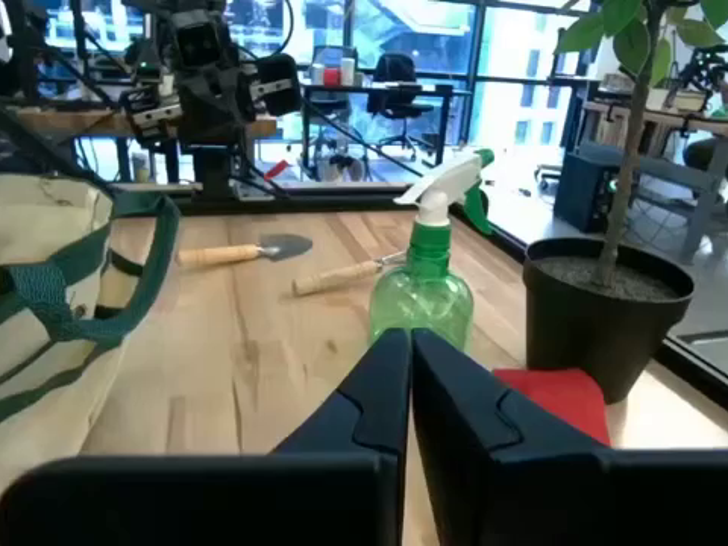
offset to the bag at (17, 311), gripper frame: 143 millimeters to the left, 24 millimeters down and 69 millimeters forward
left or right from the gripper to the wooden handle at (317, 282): left
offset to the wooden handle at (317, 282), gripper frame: 65 millimeters to the left, 136 millimeters down and 372 millimeters forward
